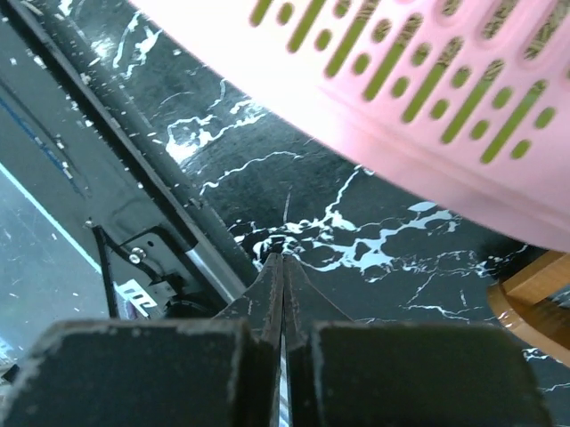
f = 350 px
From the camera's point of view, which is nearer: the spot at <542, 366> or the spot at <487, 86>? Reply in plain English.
The spot at <487, 86>, it seems.

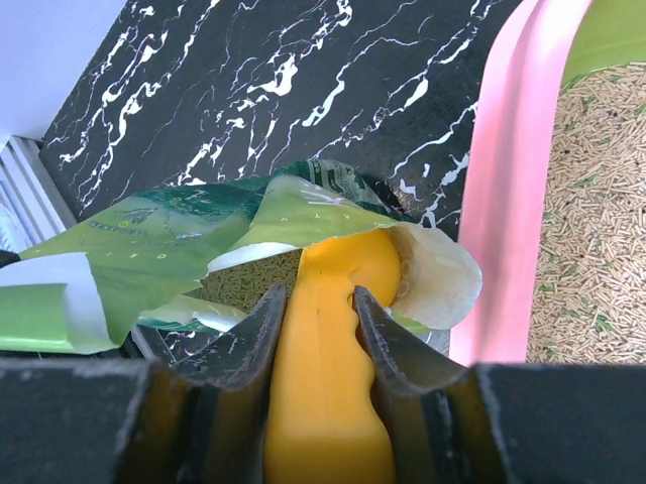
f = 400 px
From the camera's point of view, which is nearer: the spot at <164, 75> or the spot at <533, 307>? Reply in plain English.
The spot at <533, 307>, it seems.

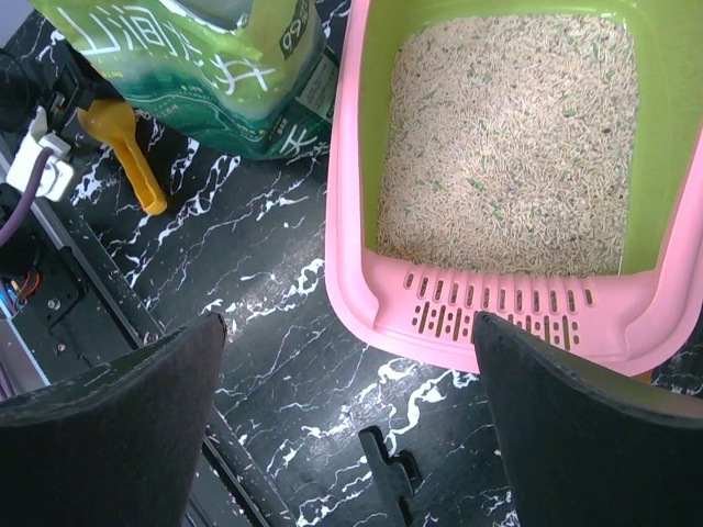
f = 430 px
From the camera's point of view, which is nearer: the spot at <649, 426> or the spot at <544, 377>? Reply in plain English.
The spot at <649, 426>, it seems.

